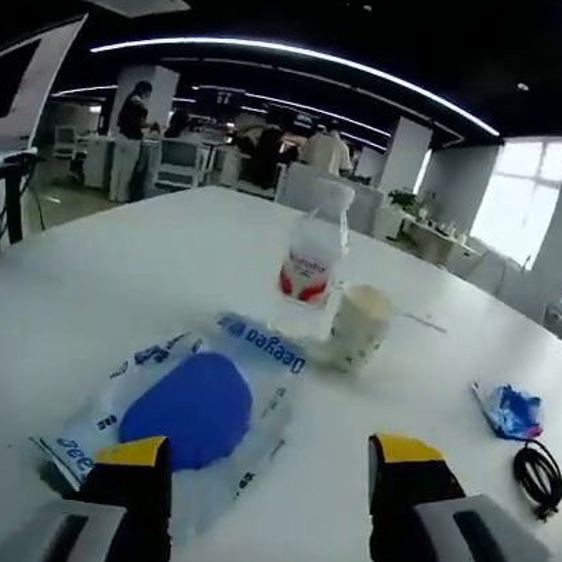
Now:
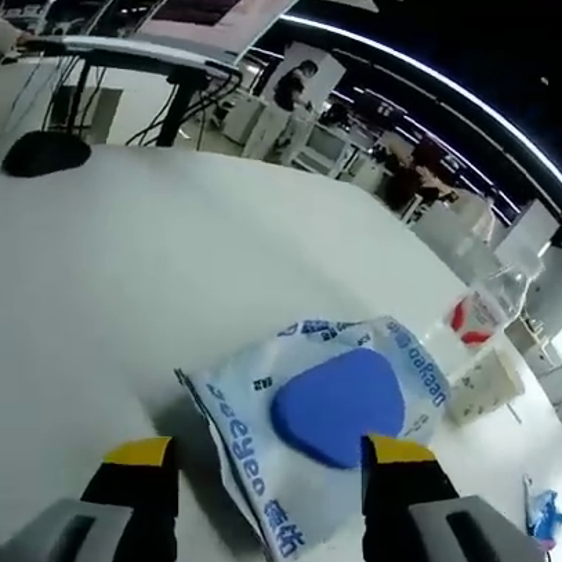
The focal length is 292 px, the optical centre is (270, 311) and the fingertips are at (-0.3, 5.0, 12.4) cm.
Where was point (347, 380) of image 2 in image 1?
[186, 388]
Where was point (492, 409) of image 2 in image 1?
[373, 345]
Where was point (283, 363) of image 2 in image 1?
[121, 398]
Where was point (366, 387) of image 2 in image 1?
[206, 387]
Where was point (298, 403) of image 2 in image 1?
[142, 425]
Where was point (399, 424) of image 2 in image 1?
[248, 408]
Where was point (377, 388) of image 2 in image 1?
[218, 383]
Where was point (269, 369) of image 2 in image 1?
[110, 408]
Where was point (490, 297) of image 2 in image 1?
[310, 247]
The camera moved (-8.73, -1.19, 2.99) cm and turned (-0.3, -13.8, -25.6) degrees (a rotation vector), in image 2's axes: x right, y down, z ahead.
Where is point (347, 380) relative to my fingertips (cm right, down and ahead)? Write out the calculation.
Match in image 1: (186, 388)
Lens distortion: too large to triangulate
Estimated depth ≈ 18.5 cm
Right of the camera ≈ 5.1 cm
Down from the camera ≈ 4.6 cm
From the fingertips = (right, down, depth) - fingertips = (5.1, 4.6, 18.5) - (-0.3, 5.0, 12.4) = (5.4, -0.4, 6.1) cm
Between the fingers? no
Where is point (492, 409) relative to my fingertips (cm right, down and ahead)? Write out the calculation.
Match in image 1: (373, 345)
Lens distortion: too large to triangulate
Estimated depth ≈ 22.4 cm
Right of the camera ≈ 23.0 cm
Down from the camera ≈ 10.1 cm
From the fingertips = (right, down, depth) - fingertips = (23.0, 10.1, 22.4) - (-0.3, 5.0, 12.4) = (23.3, 5.1, 10.0) cm
Between the fingers? no
